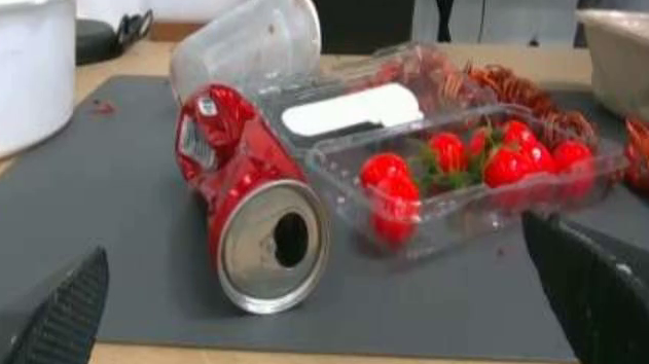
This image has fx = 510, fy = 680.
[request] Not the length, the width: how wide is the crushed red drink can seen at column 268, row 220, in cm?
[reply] 4.5
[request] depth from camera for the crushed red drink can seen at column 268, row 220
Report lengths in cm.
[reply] 22.5
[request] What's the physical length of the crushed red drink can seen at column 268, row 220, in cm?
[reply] 13.3
